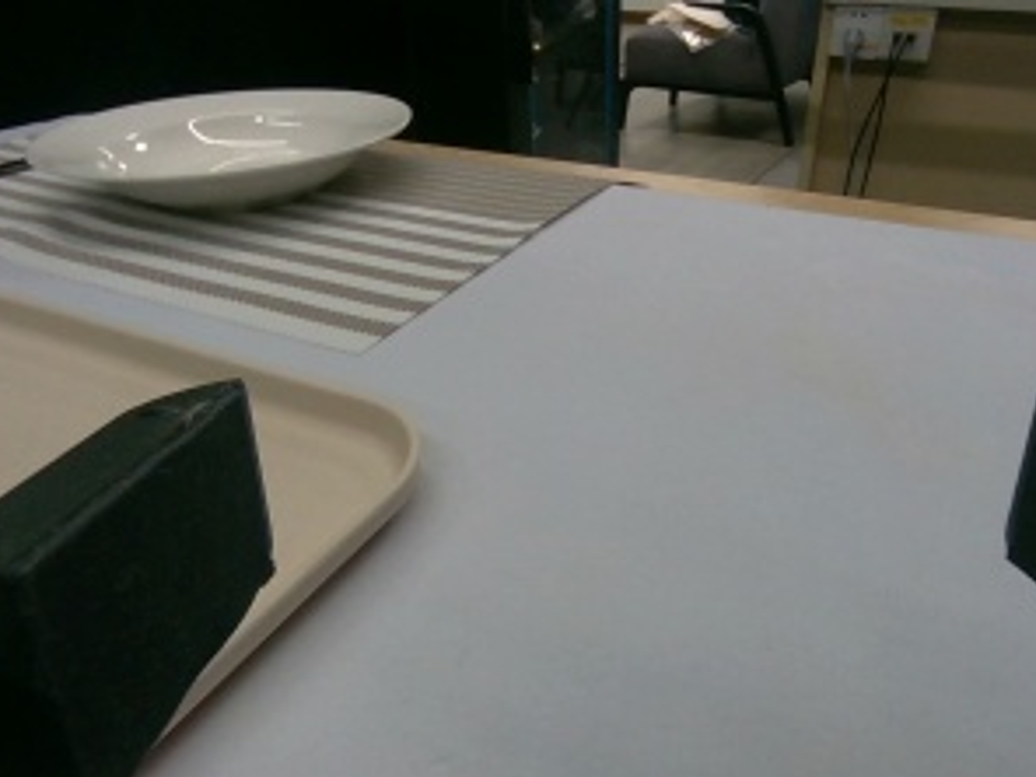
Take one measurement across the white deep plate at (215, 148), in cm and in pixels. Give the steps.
Actual size ~ 18.8 cm
Edges: (29, 150), (362, 150)
Apparent size = 362 - 29 = 333 px
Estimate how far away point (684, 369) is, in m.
0.28
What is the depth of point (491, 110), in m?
1.41
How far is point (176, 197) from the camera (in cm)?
39.6
